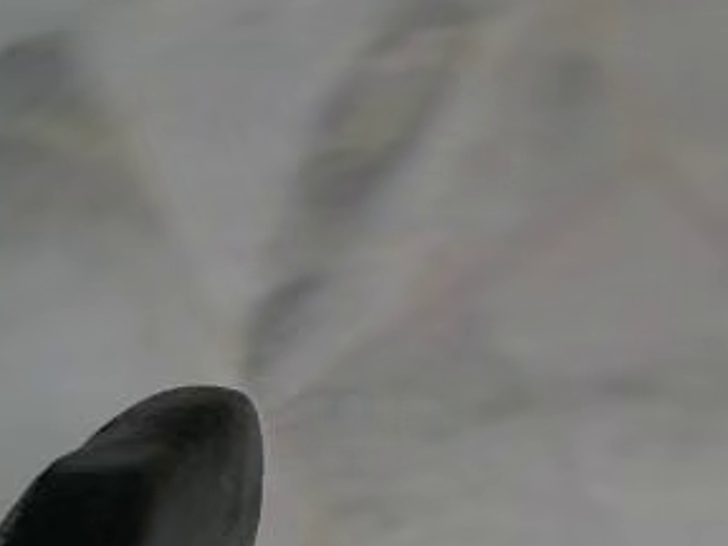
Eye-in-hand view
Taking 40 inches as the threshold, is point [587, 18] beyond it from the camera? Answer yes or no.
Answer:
No.
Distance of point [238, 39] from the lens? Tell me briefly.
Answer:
Point [238, 39] appears at a camera distance of 31.6 inches.
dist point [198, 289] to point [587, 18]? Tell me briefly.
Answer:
In the real scene, point [198, 289] and point [587, 18] are separated by 13.7 inches, point to point.
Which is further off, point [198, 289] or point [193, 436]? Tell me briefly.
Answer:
Between point [193, 436] and point [198, 289], the one that lies farther from the camera is point [198, 289].
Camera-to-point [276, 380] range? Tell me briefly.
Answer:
Looking through the camera, point [276, 380] is about 27.7 inches away.
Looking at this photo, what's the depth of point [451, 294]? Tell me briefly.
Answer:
Relative to the camera, point [451, 294] sits at a depth of 26.6 inches.
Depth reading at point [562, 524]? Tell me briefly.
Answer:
Relative to the camera, point [562, 524] sits at a depth of 24.2 inches.
